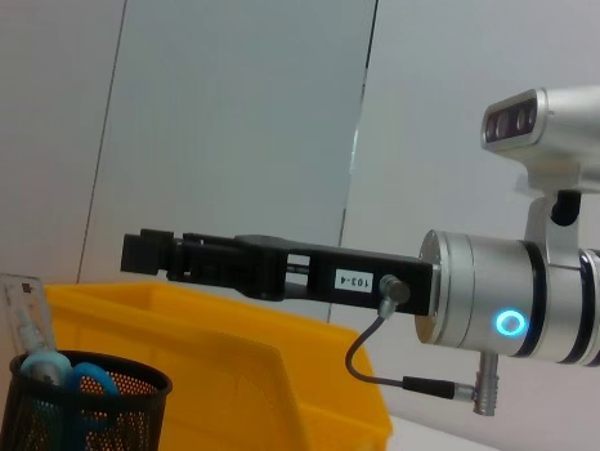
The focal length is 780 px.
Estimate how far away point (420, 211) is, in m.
0.868
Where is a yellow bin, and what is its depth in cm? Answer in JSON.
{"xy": [262, 380], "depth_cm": 45.9}
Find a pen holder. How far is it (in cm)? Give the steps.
Pixel: (46, 418)
Edges: (7, 401), (165, 401)
Size in pixels = 165 − 7 = 158 px
Real size ≈ 7.6 cm
Depth = focal length × real size ÷ size in pixels = 780 × 7.6 ÷ 158 = 37.5 cm
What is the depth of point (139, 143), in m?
0.631
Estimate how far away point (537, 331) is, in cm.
36.4
